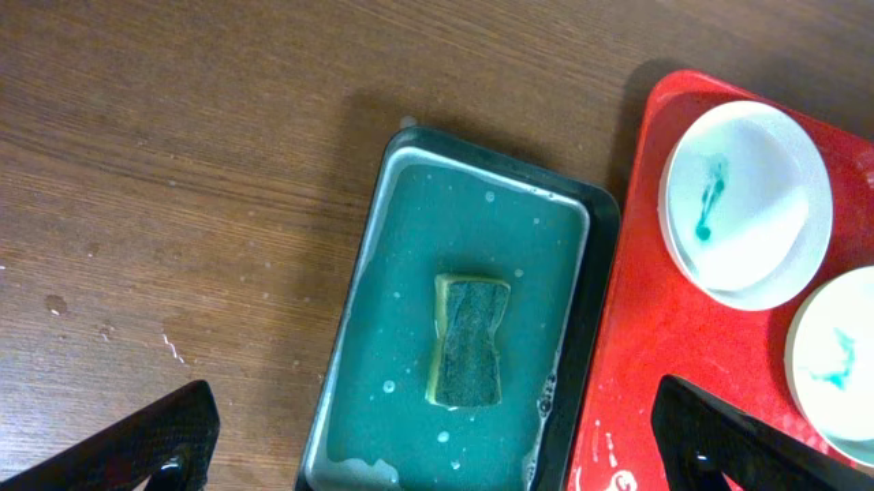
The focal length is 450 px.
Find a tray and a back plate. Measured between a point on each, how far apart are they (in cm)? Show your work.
Tray: at (628, 381), depth ≈ 38.2 cm
Back plate: at (744, 199), depth ≈ 41.8 cm
Gap in the image plane ≈ 20.5 cm
Depth gap = 41.8 - 38.2 = 3.6 cm
Straight-line distance = √(gap in the image plane² + depth gap²) = √(20.5² + 3.6²) = 20.8 cm
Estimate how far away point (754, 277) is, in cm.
41.8
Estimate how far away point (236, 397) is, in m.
0.307
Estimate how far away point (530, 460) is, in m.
0.352
